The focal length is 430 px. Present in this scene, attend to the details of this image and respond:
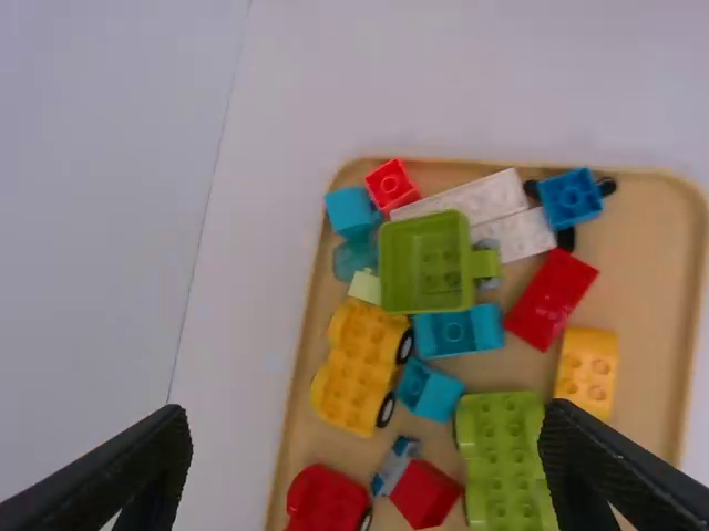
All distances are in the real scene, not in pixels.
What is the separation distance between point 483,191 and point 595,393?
0.506 ft

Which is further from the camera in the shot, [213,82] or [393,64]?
[213,82]

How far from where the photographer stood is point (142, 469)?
7.5cm

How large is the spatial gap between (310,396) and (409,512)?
0.353 ft

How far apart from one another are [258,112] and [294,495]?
0.35m

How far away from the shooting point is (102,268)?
34.6cm

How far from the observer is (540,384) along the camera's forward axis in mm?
298

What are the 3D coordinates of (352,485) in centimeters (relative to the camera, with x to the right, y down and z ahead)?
(-0.9, 16.4, 32.7)

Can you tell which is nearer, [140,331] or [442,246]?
[442,246]

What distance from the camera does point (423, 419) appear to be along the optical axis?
1.065ft

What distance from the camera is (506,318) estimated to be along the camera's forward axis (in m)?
0.29

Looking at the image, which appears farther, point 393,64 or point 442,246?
point 393,64

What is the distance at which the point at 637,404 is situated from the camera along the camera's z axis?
0.28 m

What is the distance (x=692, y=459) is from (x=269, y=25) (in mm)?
505

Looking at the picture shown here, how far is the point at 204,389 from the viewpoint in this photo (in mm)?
407

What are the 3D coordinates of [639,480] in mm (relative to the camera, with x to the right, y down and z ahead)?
(40, 31, 62)

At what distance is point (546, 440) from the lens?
3.62 inches

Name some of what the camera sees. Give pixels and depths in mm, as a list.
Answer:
- yellow brick (587,371): 269 mm
